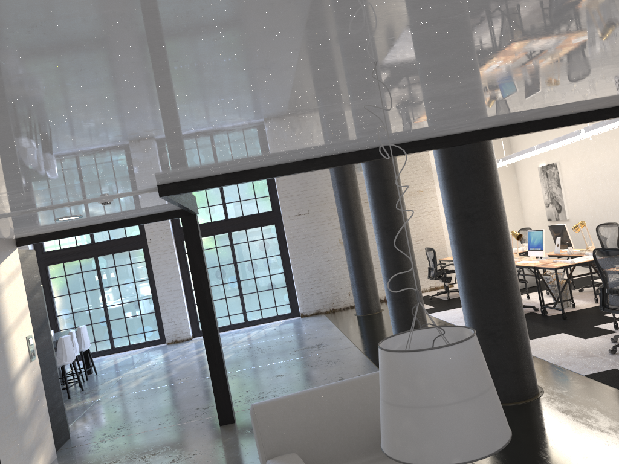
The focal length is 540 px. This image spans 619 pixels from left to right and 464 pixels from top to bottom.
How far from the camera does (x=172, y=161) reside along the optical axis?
9.56 ft

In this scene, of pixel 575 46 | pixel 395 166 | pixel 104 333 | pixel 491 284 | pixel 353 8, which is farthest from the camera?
pixel 104 333

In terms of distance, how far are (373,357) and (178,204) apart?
3932 millimetres

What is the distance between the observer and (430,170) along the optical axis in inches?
490

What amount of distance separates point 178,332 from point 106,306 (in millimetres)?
1741

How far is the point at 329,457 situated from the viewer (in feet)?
10.5

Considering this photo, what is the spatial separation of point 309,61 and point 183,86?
1.33ft

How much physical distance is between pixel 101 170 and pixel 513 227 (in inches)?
451

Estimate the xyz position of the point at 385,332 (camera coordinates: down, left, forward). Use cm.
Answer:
(150, -124, 870)

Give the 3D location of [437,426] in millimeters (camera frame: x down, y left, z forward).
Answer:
(564, -389, 1624)

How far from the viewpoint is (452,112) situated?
119 inches

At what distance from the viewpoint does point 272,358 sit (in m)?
8.33

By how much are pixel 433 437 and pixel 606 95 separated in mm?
2781

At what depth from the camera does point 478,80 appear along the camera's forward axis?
92.9 inches

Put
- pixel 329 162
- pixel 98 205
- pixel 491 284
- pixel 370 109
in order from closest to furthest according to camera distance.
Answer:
pixel 370 109 < pixel 329 162 < pixel 98 205 < pixel 491 284

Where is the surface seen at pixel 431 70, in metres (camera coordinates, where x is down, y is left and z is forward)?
(-0.65, -0.47, 2.06)

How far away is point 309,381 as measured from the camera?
6.60 m

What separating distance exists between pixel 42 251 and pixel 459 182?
1016cm

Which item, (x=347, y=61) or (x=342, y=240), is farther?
(x=342, y=240)

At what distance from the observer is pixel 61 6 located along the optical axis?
1.07 meters

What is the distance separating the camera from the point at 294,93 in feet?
6.63

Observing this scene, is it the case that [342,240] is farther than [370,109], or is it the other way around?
[342,240]
